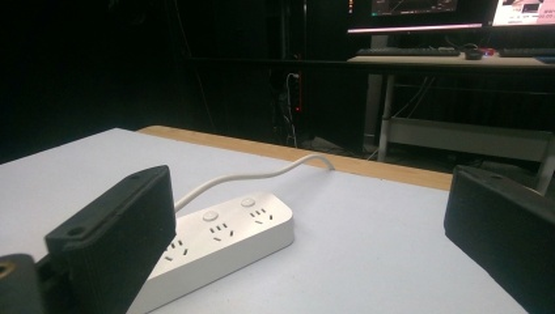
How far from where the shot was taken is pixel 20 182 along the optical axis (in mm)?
434

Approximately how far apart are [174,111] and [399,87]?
1.433 metres

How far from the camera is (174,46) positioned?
135.9 centimetres

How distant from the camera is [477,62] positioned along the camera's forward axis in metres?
1.034

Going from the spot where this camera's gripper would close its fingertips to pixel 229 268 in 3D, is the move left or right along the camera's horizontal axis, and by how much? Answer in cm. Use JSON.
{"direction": "left", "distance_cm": 5.1}

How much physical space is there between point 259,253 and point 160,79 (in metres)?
1.232

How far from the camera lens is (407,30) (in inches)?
57.97

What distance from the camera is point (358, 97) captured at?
6.199 ft

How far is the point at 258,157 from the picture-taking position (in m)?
0.500

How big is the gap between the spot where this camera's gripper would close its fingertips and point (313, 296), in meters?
0.163

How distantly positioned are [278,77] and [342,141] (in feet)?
2.153

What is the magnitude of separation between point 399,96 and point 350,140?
1.449 ft

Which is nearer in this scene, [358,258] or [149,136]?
[358,258]

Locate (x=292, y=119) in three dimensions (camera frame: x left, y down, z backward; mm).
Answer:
(-124, -296, -2277)

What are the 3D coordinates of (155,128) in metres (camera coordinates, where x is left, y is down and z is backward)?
(0.318, -0.073, -0.742)

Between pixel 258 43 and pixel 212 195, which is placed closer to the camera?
pixel 212 195

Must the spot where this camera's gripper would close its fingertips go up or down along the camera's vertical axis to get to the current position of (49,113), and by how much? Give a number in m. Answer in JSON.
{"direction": "up", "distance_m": 0.130}

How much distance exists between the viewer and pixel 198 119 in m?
1.667

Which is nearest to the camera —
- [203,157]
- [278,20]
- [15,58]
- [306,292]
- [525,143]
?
[306,292]

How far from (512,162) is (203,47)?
184.6 centimetres

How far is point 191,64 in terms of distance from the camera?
1.490 metres

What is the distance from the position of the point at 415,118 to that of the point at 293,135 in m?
0.879

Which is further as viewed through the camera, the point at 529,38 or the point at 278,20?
the point at 278,20

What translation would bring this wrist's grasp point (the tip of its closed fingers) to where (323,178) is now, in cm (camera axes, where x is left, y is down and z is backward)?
(-6.0, 2.6, -30.9)

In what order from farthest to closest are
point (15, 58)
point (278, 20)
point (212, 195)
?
point (278, 20), point (15, 58), point (212, 195)

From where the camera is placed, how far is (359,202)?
0.361 m

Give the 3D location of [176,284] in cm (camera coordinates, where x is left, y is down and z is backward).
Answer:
(8.2, 10.4, -22.9)
